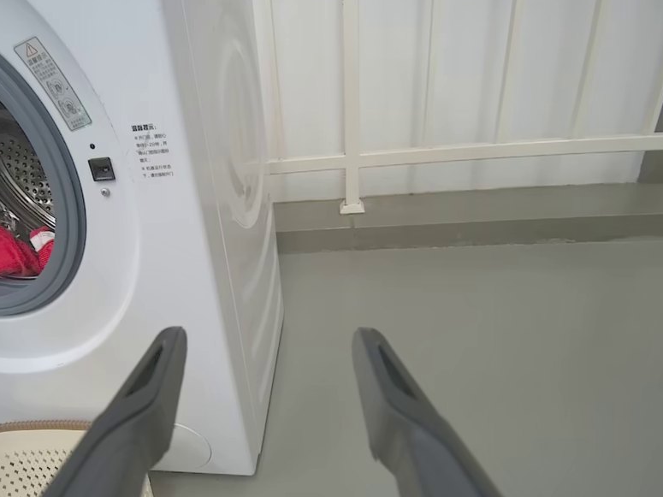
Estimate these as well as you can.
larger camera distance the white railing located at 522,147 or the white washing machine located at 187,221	white railing
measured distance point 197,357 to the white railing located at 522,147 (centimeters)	112
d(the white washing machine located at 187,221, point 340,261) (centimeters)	82
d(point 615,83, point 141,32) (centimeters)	130
